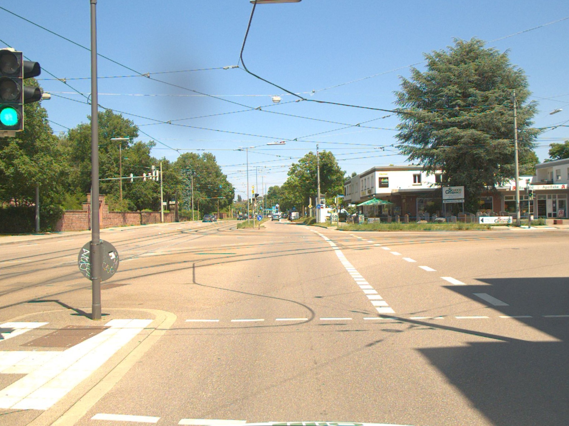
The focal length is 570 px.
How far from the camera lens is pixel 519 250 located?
2157cm

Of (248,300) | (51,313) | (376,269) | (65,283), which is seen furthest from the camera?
(376,269)

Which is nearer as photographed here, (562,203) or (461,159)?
(461,159)

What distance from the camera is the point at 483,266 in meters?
15.7

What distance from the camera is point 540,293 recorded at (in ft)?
34.9

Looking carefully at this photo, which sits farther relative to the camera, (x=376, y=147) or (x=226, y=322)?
(x=376, y=147)

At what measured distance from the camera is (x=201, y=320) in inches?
334

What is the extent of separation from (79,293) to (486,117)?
5004cm

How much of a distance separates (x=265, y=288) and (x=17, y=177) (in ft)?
130

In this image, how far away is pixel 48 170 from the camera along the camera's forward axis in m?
47.4

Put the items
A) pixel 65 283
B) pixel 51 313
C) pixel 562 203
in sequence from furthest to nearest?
pixel 562 203 > pixel 65 283 > pixel 51 313

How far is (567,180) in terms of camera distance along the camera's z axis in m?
67.3

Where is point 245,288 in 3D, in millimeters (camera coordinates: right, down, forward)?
(-811, 1491, 11975)

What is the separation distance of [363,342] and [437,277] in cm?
686

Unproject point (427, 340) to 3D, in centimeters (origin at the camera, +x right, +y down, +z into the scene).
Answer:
(175, 149, 701)

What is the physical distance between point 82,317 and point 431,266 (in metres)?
10.3

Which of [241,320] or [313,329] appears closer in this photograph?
[313,329]

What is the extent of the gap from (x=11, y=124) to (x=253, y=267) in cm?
1091

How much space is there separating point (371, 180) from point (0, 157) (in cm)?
4601

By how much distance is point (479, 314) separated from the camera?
8528 mm

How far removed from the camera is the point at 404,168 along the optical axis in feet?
240

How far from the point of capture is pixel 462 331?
7348 millimetres

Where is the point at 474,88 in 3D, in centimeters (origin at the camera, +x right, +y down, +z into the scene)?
(1864, -1166, 5622)
